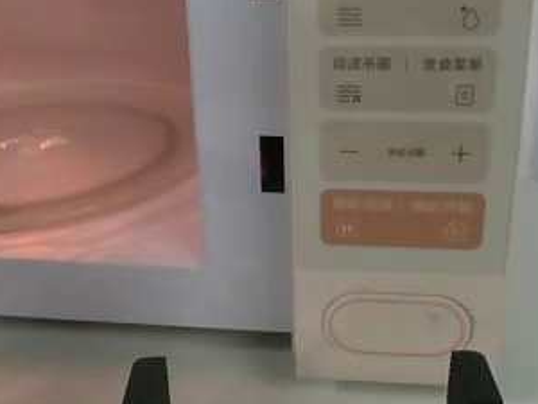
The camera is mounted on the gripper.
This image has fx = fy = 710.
length the wide oval cream button please
Report lengths in millimeters. Reply in plain English.
It's 58 mm long.

